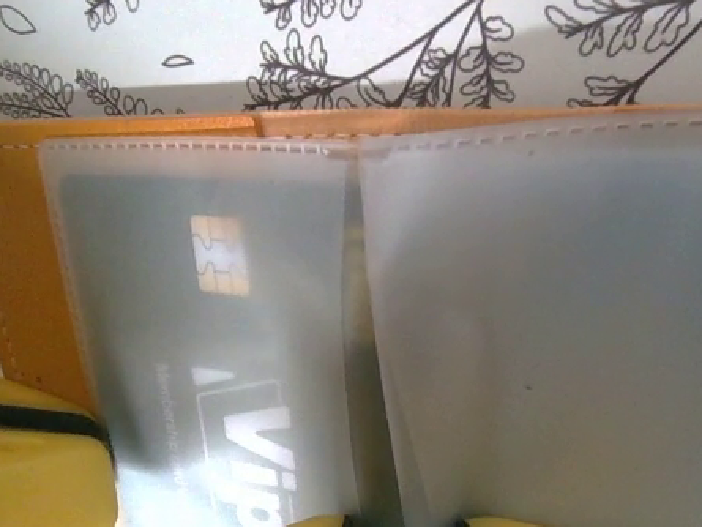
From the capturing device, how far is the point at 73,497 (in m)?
0.090

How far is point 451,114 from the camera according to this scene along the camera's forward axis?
7.4cm

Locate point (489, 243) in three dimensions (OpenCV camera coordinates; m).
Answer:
(0.016, -0.002, 0.071)

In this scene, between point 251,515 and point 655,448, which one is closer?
point 655,448

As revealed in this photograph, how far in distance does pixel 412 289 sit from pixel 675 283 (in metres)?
0.030

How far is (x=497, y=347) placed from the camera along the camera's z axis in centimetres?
7.5

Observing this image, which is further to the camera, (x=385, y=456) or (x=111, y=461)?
(x=111, y=461)

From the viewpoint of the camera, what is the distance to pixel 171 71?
0.091m

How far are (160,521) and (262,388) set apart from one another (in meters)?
0.039

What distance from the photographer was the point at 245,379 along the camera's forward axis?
9.1 centimetres

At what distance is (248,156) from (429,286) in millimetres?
28

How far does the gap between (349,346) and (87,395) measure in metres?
0.054

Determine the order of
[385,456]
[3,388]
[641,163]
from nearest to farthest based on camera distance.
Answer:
[641,163] < [385,456] < [3,388]

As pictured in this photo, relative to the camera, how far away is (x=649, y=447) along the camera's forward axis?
0.233 ft

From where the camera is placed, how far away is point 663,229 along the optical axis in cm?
6.3

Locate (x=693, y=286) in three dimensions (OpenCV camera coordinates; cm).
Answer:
(3.7, 0.2, 6.4)

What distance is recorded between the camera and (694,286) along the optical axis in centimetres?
6.3

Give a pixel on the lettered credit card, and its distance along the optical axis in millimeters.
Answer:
[235, 401], 93 millimeters
